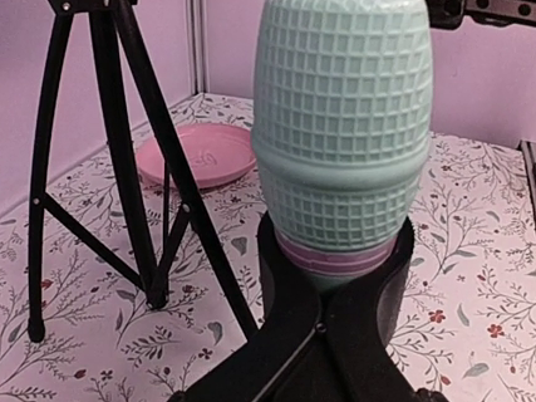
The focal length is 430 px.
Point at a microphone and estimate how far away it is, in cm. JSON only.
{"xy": [344, 52], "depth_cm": 7.8}
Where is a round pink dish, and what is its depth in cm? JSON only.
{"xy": [219, 152], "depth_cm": 67.7}
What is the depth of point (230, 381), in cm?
8.2
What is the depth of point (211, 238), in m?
0.30
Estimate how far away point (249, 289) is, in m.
0.43
